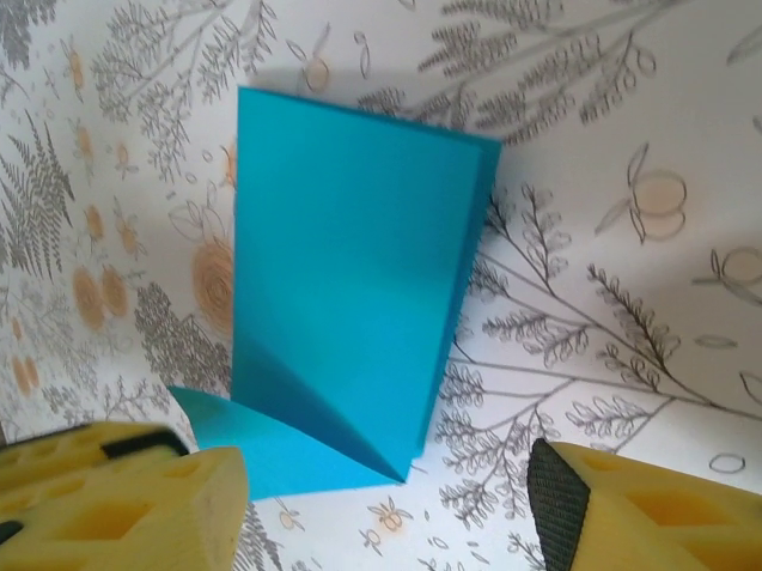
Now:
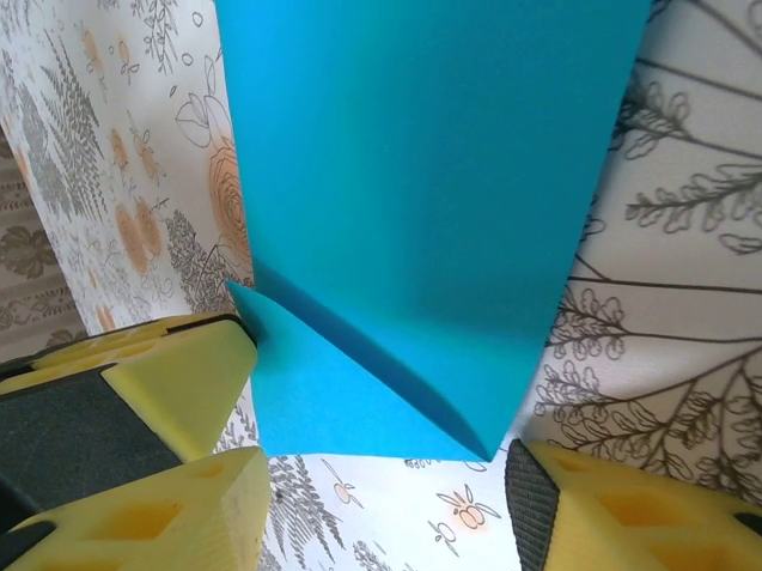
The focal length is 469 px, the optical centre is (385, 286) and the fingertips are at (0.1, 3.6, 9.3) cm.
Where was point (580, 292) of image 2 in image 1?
[461, 368]
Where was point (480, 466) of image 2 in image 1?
[396, 484]
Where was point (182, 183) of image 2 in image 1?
[164, 262]
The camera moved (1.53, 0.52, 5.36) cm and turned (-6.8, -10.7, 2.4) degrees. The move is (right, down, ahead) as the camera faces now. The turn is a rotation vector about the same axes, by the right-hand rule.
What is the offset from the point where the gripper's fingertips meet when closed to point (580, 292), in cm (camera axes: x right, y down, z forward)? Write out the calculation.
Match in image 1: (461, 368)
Lens distortion: small
With the camera's turn undone = (461, 368) rotated by (6.8, 10.7, -2.4) degrees = (556, 309)
Shift in x = 556 - 580 = -24 px
Pixels from centre = 556 - 385 = 171 px
Depth = (focal length * move right - pixels from centre * move ahead) / shift = (469 * 1.53 - 171 * 5.36) / (-24) = (717.57 - 916.56) / (-24) = -198.99 / (-24) = 8.3 cm
Right of the camera = (x - centre x) * depth / focal length = (580 - 385) * 8.3 / 469 = 3.5 cm
Down from the camera = (y - centre y) * depth / focal length = (292 - 286) * 8.3 / 469 = 0.1 cm
From the fingertips = (right, down, depth) - fingertips = (3.5, 0.1, 8.3) - (0.1, 3.6, 9.3) = (3.4, -3.5, -1.0) cm
Between the fingers? no
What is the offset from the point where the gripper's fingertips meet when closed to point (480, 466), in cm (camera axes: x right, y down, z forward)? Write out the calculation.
Match in image 1: (396, 484)
Lens distortion: small
With the camera's turn undone = (396, 484) rotated by (6.8, 10.7, -2.4) degrees = (490, 422)
Shift in y = 422 - 466 = -44 px
Pixels from centre = 422 - 286 = 136 px
Depth = (focal length * move down - pixels from centre * move ahead) / shift = (469 * 0.52 - 136 * 5.36) / (-44) = (243.88 - 728.96) / (-44) = -485.08 / (-44) = 11.0 cm
Right of the camera = (x - centre x) * depth / focal length = (480 - 385) * 11.0 / 469 = 2.2 cm
Down from the camera = (y - centre y) * depth / focal length = (466 - 286) * 11.0 / 469 = 4.2 cm
From the fingertips = (right, down, depth) - fingertips = (2.2, 4.2, 11.0) - (0.1, 3.6, 9.3) = (2.1, 0.6, 1.7) cm
Between the fingers? maybe
